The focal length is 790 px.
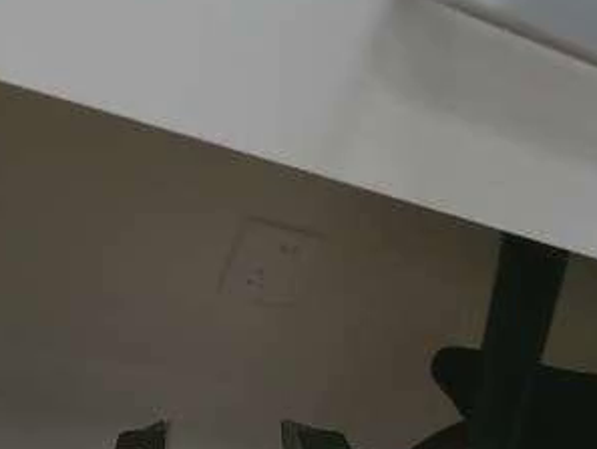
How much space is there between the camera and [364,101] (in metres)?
0.222

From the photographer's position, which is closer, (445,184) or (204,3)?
(204,3)

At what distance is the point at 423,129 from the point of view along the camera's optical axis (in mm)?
231

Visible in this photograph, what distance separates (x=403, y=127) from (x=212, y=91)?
5.8 cm

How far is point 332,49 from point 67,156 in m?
0.521

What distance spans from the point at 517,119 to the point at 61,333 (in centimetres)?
60.0

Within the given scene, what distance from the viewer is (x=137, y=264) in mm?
745

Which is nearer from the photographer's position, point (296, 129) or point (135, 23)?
point (135, 23)

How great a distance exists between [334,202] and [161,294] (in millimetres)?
197

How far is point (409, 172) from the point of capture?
23.5 centimetres

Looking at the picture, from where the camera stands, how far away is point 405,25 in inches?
8.55

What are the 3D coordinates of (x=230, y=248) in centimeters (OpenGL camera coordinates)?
(-6.9, -2.4, -77.6)

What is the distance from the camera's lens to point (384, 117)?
0.741ft

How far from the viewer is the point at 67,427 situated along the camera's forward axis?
2.576 feet

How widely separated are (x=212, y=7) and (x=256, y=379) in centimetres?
68.2

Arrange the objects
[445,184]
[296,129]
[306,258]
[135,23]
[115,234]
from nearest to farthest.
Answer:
[135,23], [296,129], [445,184], [115,234], [306,258]

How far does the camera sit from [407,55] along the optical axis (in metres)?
0.221

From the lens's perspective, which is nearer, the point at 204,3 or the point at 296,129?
the point at 204,3

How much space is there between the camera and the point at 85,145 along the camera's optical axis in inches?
27.16

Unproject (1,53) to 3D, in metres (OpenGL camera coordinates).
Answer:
(-0.071, 0.041, -0.182)

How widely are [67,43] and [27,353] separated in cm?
61.7

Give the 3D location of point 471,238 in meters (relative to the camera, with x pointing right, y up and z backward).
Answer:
(0.183, -0.016, -0.877)

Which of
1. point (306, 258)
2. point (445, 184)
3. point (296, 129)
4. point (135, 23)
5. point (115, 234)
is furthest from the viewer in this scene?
point (306, 258)
